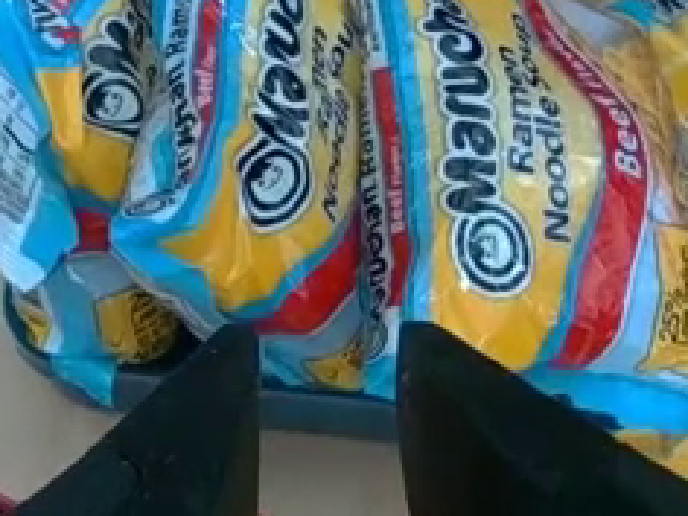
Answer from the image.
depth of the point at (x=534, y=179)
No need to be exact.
Around 23 cm.
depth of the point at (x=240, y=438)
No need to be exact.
Around 8 cm.
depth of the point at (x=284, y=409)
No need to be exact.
Around 27 cm.
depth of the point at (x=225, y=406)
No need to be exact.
Around 8 cm.
